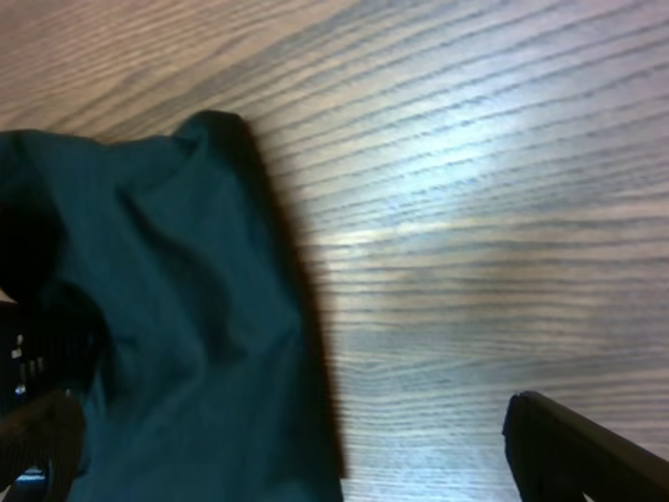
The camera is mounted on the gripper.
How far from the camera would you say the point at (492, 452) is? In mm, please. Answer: 240 millimeters
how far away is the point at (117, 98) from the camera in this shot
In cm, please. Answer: 28.0 centimeters
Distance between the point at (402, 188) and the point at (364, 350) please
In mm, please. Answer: 90 millimeters
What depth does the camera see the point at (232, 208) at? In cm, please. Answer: 25.4 centimeters
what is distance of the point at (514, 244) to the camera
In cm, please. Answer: 22.6 centimeters
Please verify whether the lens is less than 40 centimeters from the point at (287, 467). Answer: yep
